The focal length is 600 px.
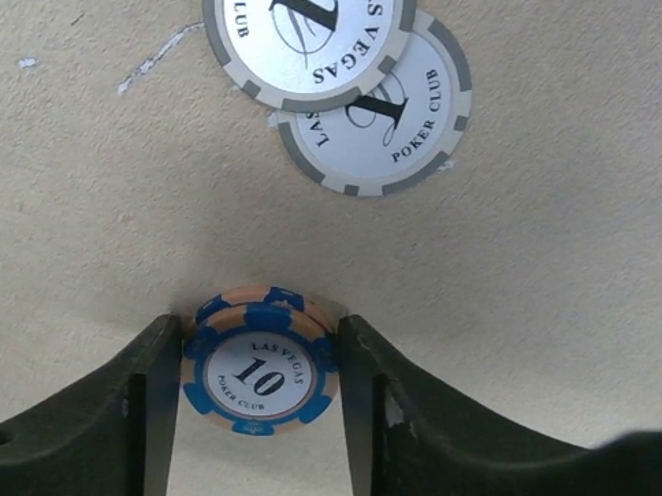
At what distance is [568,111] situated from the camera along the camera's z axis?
13.1cm

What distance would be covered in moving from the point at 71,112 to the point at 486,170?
9.1 centimetres

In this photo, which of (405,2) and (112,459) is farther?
(405,2)

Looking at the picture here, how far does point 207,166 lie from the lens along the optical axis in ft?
0.425

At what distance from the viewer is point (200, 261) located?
0.460 ft

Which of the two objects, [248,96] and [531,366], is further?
[531,366]

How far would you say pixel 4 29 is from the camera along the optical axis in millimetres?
113

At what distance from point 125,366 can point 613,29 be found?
11.4 cm

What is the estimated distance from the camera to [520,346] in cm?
15.9

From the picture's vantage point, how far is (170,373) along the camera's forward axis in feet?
0.410

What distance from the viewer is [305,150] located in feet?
0.417

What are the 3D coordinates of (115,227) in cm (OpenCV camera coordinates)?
(-5.0, -0.5, 13.4)

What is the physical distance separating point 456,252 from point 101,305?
8.8cm

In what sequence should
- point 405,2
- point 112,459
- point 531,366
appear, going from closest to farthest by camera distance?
point 112,459, point 405,2, point 531,366

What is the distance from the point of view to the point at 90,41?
0.116m

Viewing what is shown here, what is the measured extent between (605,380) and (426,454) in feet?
0.371

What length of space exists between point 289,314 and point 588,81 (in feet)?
0.265

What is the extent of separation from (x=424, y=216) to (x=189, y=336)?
0.210 ft

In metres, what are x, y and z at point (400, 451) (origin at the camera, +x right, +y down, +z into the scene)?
(0.010, 0.029, 0.085)

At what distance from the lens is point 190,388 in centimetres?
14.9

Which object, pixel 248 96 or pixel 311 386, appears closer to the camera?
pixel 248 96

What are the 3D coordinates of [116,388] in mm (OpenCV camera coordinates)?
(-34, 22, 91)

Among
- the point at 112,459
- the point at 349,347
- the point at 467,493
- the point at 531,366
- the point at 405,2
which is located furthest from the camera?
the point at 531,366
